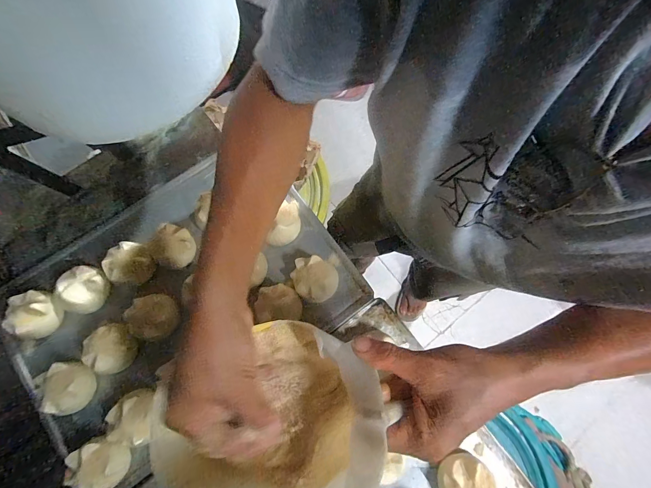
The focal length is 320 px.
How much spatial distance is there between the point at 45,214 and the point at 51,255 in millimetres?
68

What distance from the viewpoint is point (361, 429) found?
0.828 ft

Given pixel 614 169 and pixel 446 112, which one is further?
pixel 446 112

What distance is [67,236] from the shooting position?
0.490 metres

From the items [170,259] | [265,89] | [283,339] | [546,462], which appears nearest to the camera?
[265,89]

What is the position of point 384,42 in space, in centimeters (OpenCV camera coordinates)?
(3.8, -13.1, 20.5)

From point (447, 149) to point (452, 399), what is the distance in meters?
0.192

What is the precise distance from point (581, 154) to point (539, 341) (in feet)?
0.489

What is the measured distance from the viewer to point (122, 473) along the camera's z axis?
1.269 ft

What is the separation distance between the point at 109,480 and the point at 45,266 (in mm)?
315

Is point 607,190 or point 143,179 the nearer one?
point 607,190

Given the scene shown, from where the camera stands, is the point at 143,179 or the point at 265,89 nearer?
the point at 265,89

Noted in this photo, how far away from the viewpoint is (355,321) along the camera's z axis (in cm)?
45.7

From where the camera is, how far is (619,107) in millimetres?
161

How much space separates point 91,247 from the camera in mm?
488

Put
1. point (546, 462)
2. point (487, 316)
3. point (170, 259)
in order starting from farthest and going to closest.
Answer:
point (487, 316) > point (546, 462) > point (170, 259)

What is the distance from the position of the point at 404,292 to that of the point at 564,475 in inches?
27.01

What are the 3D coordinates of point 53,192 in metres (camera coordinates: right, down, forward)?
(-0.421, -0.079, 0.491)

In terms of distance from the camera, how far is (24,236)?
0.487 meters

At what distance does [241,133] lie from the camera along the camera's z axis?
0.277 meters

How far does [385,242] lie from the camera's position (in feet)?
1.783

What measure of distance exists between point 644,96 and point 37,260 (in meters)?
0.682

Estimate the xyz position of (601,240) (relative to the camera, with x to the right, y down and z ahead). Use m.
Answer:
(0.202, -0.003, 0.232)
